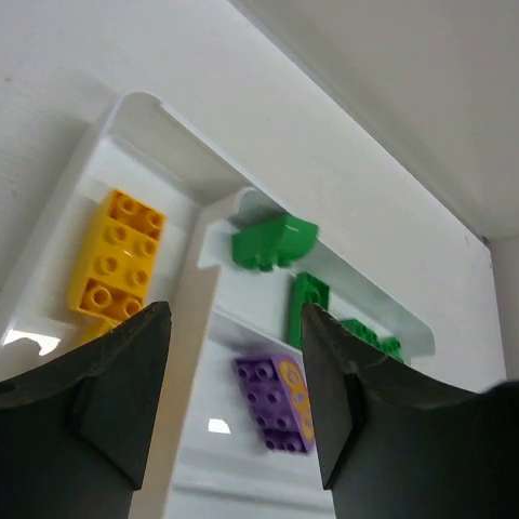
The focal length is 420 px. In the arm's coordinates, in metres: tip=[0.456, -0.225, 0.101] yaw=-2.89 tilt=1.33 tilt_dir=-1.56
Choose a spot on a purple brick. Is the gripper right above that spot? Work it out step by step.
Purple brick: at (278, 403)
Spot straight below the gripper: (118, 342)
Gap right in the image ≈ 0.090 m
Gap up in the image ≈ -0.028 m
Image right, in the arm's axes = (cos(yaw), sin(yaw)) = (cos(-2.89), sin(-2.89)) = (-0.969, -0.249)
Image up, in the arm's axes = (-sin(yaw), cos(yaw)) = (0.249, -0.969)
Move = gap right * image right + gap up * image up = 0.090 * (-0.969, -0.249) + (-0.028) * (0.249, -0.969) = (-0.094, 0.005) m
Goal = tip + move = (0.456, -0.225) + (-0.094, 0.005) = (0.362, -0.220) m
Distance to move = sqrt((-0.094)^2 + 0.005^2) = 0.094 m
Lined up (within 0.02 m)? 0.094 >= 0.02, so no
